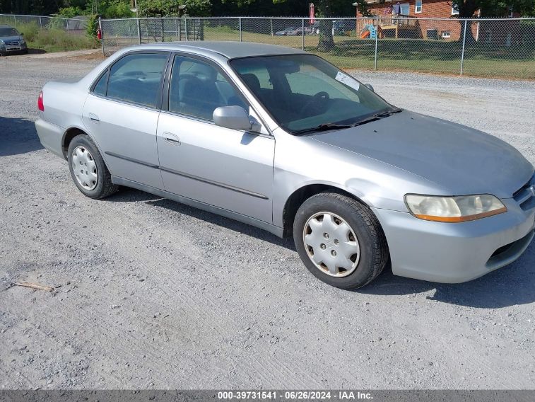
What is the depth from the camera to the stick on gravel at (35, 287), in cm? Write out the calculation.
Opposite edges: (15, 283), (54, 290)
Real size across the line of sight ≈ 27.6 cm
Size in the image = √((54 − 15)² + (290 − 283)²) = 40 px
Focal length ≈ 560 px
Distance from the camera = focal length × real size ÷ size in the image = 560 × 27.6 ÷ 40 = 386.4 cm
